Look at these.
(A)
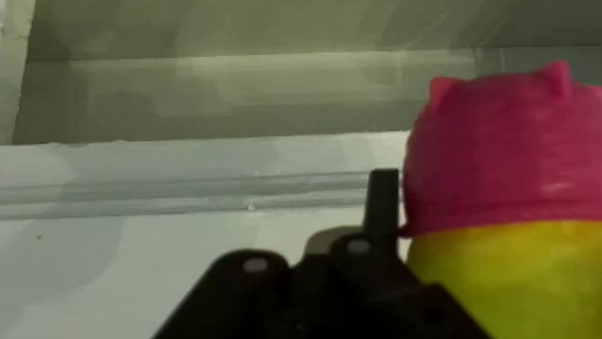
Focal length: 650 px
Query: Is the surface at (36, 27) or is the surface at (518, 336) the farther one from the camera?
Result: The surface at (36, 27).
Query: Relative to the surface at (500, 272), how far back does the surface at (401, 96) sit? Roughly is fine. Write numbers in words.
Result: Sixty-six centimetres.
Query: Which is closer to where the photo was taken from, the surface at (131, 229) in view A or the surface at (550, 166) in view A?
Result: The surface at (550, 166) in view A.
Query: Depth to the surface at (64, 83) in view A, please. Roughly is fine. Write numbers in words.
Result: Eighty-four centimetres.
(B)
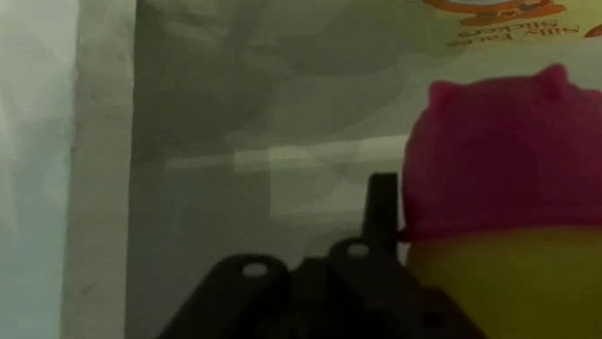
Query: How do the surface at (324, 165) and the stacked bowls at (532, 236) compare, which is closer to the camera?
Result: The stacked bowls at (532, 236).
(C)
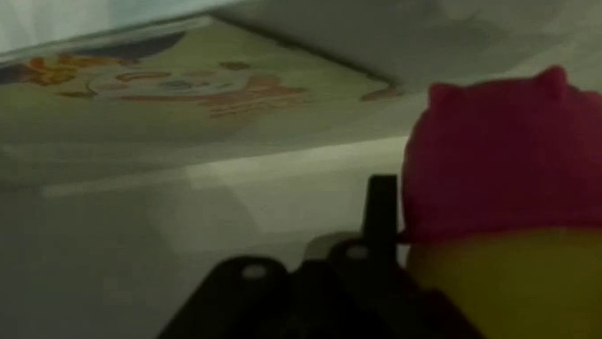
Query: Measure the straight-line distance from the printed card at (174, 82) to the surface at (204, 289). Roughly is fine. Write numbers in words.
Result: Twelve centimetres.
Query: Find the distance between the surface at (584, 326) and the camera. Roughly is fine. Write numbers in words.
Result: Twelve centimetres.
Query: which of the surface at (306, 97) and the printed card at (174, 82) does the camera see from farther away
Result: The surface at (306, 97).
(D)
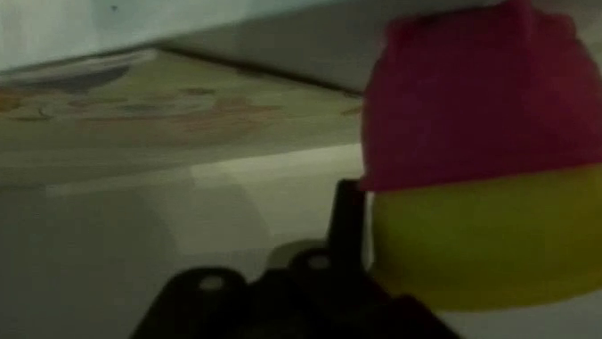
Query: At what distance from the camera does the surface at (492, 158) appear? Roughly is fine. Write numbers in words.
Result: Thirteen centimetres.
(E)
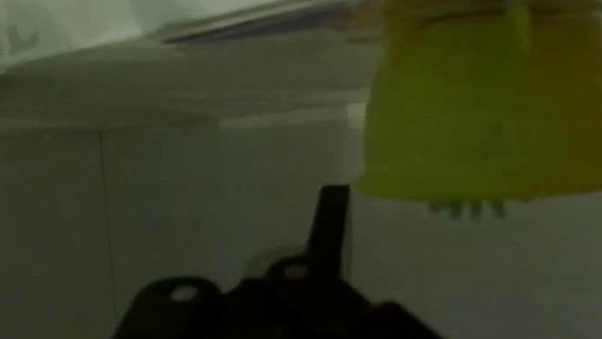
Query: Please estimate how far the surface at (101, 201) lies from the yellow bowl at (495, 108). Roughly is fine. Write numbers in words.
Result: Seventy-six centimetres.
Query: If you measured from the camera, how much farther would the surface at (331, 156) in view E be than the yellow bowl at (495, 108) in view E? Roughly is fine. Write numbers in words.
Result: Forty-nine centimetres.
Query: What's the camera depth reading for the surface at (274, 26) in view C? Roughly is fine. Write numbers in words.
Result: Seventeen centimetres.
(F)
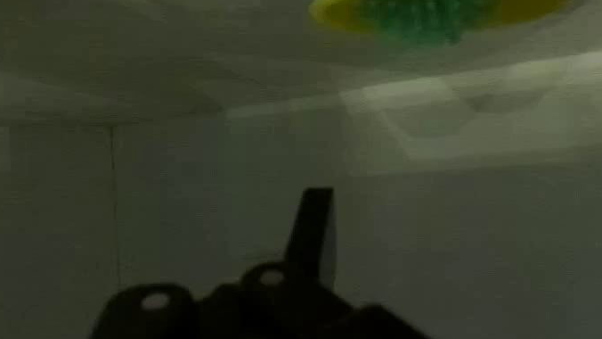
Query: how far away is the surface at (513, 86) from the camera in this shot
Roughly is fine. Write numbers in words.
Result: Forty-nine centimetres.
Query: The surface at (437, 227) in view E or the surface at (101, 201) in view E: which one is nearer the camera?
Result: The surface at (437, 227) in view E.
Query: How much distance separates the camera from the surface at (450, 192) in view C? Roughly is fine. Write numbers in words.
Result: Fourteen centimetres.
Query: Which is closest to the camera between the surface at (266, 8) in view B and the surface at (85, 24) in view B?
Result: The surface at (85, 24) in view B.
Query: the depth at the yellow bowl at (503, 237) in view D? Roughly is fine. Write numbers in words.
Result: Thirteen centimetres.
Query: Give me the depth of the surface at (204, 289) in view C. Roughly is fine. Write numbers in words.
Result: Twelve centimetres.
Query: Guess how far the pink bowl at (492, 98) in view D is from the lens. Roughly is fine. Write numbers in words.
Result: Thirteen centimetres.
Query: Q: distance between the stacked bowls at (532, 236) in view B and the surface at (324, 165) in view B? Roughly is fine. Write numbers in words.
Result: Fifty-three centimetres.
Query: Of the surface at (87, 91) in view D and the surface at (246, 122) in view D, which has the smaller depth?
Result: The surface at (87, 91) in view D.
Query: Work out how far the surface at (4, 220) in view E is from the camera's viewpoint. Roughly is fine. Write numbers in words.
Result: Seventy-seven centimetres.
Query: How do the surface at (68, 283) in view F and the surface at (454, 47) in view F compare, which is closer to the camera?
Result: The surface at (454, 47) in view F.
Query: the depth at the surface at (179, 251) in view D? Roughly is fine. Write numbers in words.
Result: Sixty-three centimetres.
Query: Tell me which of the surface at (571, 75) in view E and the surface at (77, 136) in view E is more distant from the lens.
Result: The surface at (77, 136) in view E.
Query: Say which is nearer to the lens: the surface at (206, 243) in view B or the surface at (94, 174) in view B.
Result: The surface at (94, 174) in view B.
